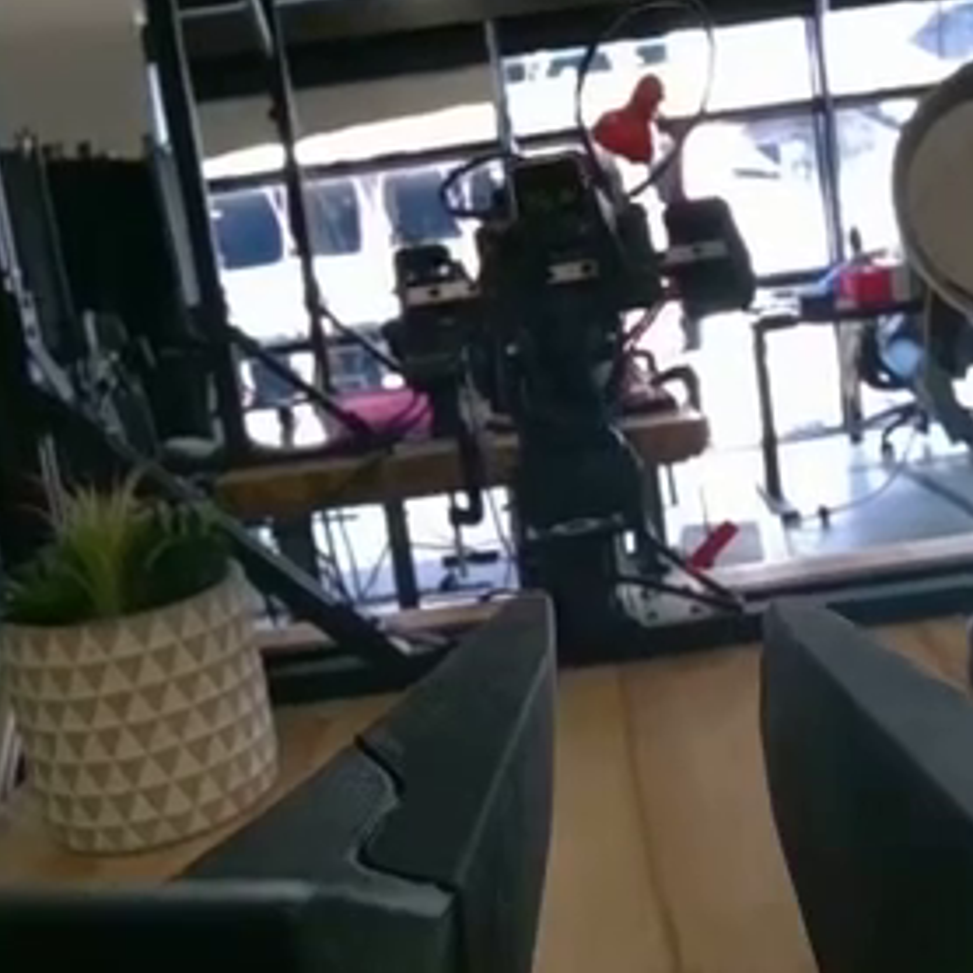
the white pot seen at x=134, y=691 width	5 in
